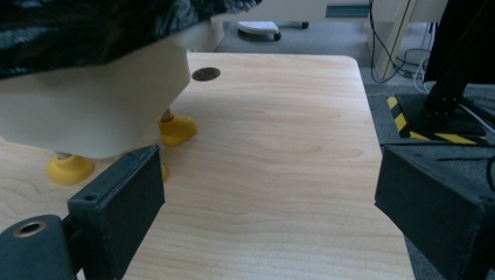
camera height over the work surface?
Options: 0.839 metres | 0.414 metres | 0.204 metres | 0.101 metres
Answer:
0.204 metres
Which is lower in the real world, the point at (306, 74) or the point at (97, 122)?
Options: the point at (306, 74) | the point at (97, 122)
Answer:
the point at (306, 74)
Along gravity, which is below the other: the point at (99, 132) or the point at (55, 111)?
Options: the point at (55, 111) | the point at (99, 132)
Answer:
the point at (99, 132)
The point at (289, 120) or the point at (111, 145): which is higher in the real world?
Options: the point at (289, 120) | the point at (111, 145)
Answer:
the point at (111, 145)
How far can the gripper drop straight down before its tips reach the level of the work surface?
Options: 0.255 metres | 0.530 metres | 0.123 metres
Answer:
0.123 metres
